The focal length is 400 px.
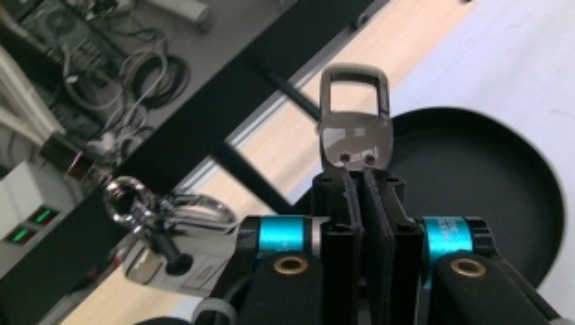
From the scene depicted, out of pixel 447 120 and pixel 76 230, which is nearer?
pixel 76 230

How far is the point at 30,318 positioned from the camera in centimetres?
14.9

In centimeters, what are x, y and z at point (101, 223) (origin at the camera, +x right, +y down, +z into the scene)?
(-6.4, 2.1, 14.2)

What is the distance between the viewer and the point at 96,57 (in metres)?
1.49

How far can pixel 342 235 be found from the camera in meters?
0.08

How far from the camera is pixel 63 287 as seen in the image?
149 mm

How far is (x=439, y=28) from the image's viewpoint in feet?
1.21

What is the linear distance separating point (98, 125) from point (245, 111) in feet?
4.79

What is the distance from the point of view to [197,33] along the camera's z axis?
1.51 m

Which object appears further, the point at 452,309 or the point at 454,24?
the point at 454,24

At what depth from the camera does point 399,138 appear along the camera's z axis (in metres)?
0.32

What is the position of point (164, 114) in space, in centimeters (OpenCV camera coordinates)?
(-40.9, -15.8, 138.0)

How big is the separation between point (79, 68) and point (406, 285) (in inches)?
63.97

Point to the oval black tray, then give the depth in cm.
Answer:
(485, 173), 28.1 cm

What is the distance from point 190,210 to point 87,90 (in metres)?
1.55

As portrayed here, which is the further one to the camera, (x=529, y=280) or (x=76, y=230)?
(x=529, y=280)

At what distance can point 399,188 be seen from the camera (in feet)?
0.37

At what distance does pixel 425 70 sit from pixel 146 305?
0.32 meters
